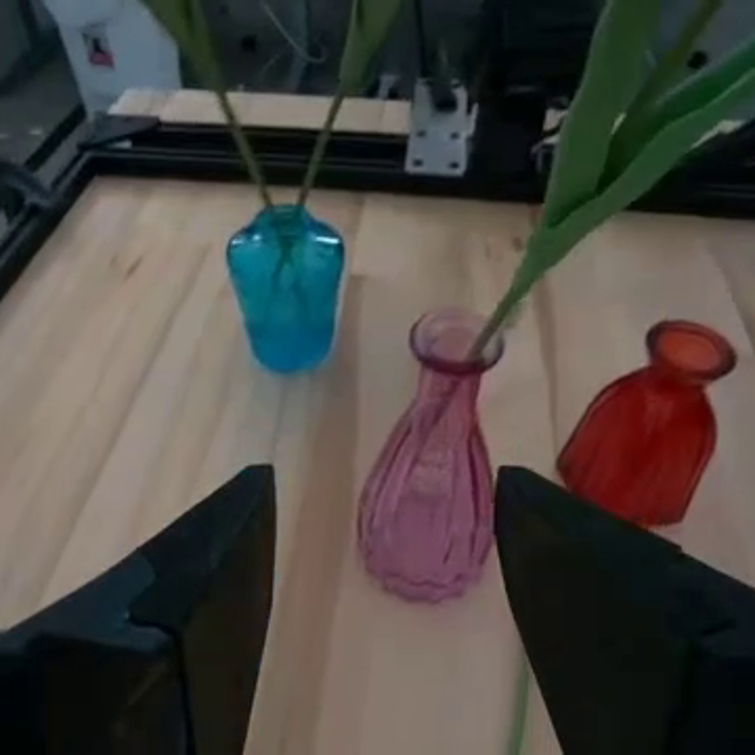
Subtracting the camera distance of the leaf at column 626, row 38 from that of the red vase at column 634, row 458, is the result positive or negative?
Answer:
Positive.
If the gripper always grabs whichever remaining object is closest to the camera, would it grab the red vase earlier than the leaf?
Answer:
No.
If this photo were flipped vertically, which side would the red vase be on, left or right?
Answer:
Right.
